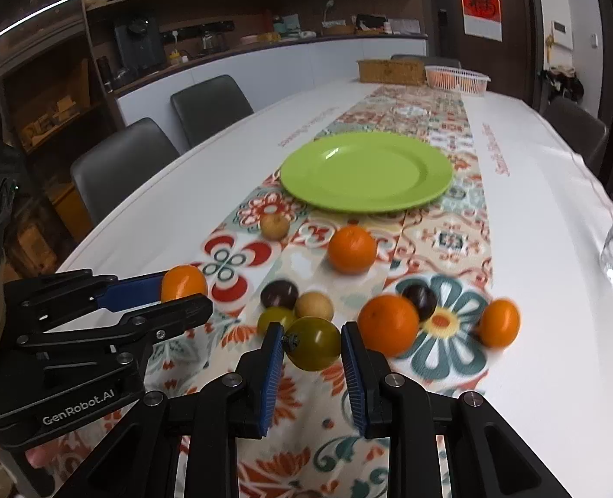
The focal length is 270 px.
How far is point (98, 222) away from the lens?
25.62 inches

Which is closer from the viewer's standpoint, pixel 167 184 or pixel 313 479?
pixel 313 479

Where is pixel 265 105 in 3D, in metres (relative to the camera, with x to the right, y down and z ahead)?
(-0.249, -0.854, 1.422)

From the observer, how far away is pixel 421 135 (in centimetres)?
42.0

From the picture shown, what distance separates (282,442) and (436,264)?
0.182 metres

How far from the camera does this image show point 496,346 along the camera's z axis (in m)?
0.135

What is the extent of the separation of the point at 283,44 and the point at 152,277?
187.4 cm

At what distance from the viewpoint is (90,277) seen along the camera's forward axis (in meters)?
0.125

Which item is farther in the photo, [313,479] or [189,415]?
[313,479]

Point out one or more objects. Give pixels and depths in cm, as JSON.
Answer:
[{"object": "olive fruit", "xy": [313, 343], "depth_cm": 10.7}]

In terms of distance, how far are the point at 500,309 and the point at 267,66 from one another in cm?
170.3

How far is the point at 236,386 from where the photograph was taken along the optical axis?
7.1cm

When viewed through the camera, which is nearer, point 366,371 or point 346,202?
point 366,371

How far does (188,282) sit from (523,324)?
0.782 feet

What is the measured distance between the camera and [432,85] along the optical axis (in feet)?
2.580

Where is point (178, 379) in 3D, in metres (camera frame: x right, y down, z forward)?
(-0.098, 0.098, 0.168)

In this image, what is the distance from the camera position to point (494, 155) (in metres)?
0.345

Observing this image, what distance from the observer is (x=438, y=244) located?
0.225 metres
